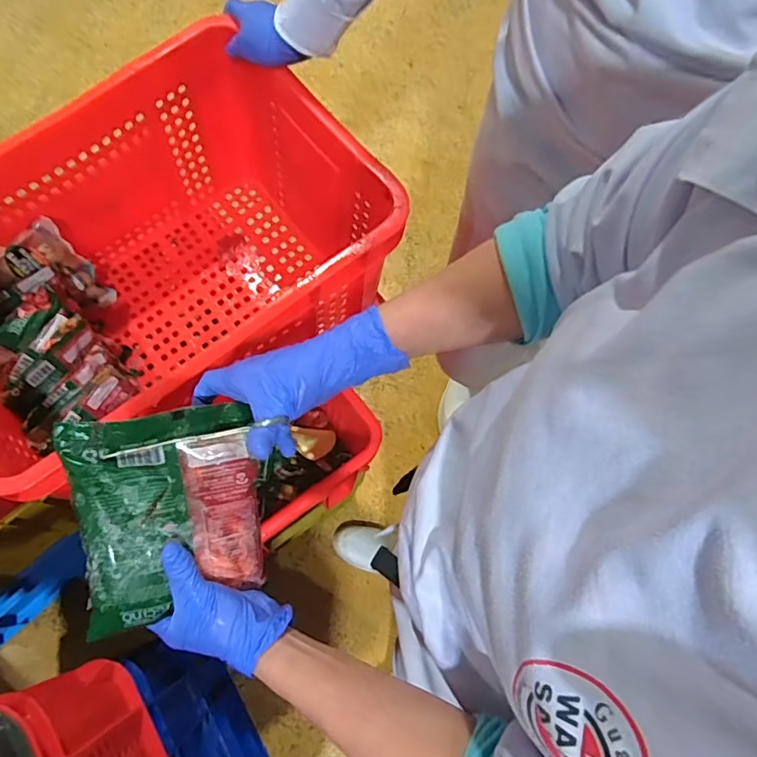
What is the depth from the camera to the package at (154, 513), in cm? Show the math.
Opposite edges: (153, 414), (151, 625)
Physical size parallel to the image plane ≈ 15.6 cm
Size in the image = √((153 - 151)² + (625 - 414)²) = 211 px
Focal length ≈ 540 px
Distance = focal length · physical size / size in the image = 540 · 15.6 / 211 = 39.9 cm
